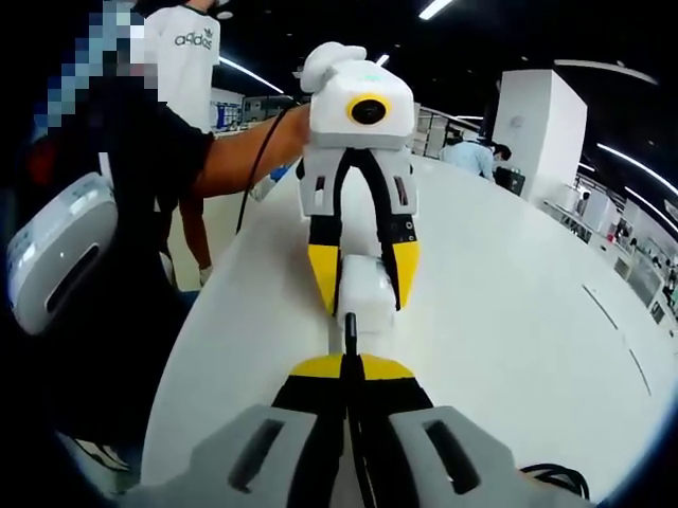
Camera distance of the spot at x=404, y=363?
A) 63 millimeters
B) 29 millimeters
C) 134 millimeters
D) 14 millimeters
C)
Estimate the camera's range to the spot at x=229, y=111.
A) 6072 millimeters
B) 8790 millimeters
C) 4195 millimeters
C)
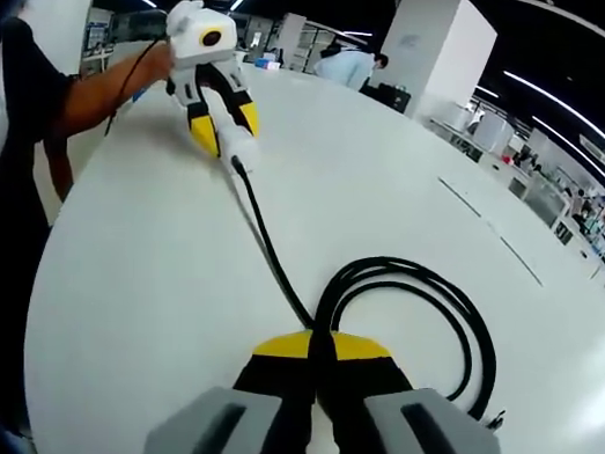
Camera distance of the spot at x=286, y=354?
A) 85 millimeters
B) 151 millimeters
A)
Estimate the camera's range to the spot at x=316, y=43.
A) 9131 millimeters
B) 15483 millimeters
C) 3175 millimeters
D) 5385 millimeters
D)
